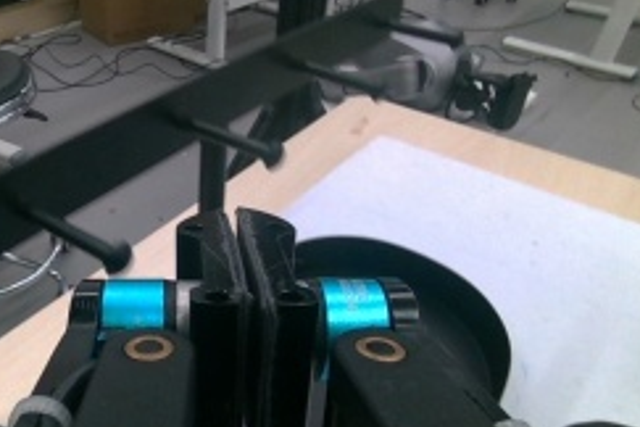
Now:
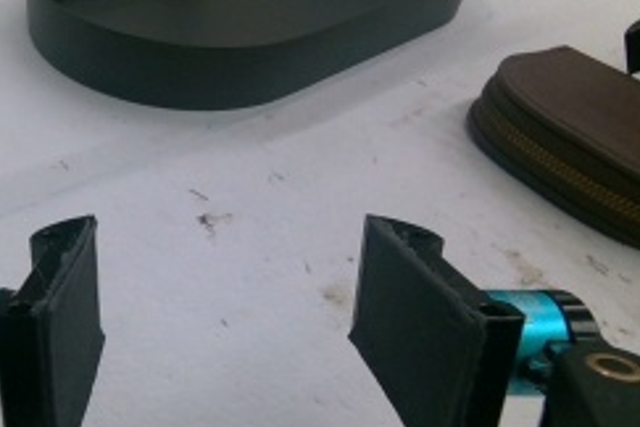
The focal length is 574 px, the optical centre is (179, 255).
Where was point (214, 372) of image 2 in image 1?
out of view
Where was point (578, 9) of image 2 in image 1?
[596, 315]
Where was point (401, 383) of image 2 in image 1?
on the gripper
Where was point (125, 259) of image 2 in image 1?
out of view
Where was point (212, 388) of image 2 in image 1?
out of view
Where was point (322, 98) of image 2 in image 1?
out of view
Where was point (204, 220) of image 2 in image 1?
out of view
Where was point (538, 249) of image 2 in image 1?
out of view
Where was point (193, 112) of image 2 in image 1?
out of view
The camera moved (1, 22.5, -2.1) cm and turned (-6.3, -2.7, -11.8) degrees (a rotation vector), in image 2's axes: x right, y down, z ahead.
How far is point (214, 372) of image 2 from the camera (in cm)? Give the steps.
Same point in image 1: out of view, so can't triangulate
Depth by eye ~ 16.2 cm
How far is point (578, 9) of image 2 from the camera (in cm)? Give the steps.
Same point in image 1: (596, 315)
Lens distortion: small
With the camera's turn undone = (596, 315) rotated by (6.3, 2.7, 11.8) degrees = (617, 342)
Shift in y = 342 - 9 = 333 px
Pixels from centre = 342 - 255 = 87 px
Depth = (focal length * move down - pixels from centre * move ahead) / shift = (574 * 22.5 - 87 * (-2.1)) / 333 = (12915 - (-182.7)) / 333 = 13097.7 / 333 = 39.3 cm
